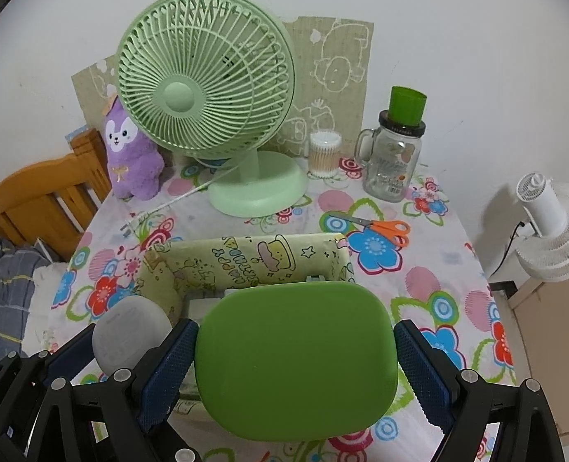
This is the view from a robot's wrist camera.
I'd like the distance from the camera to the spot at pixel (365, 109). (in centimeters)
42.4 cm
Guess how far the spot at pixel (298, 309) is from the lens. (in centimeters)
10.5 cm
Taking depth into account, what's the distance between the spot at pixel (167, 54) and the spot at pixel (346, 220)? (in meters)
0.321 m
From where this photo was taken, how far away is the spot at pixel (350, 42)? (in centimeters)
33.0 cm
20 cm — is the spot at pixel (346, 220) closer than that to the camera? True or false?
false
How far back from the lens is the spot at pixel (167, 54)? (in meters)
0.176 m
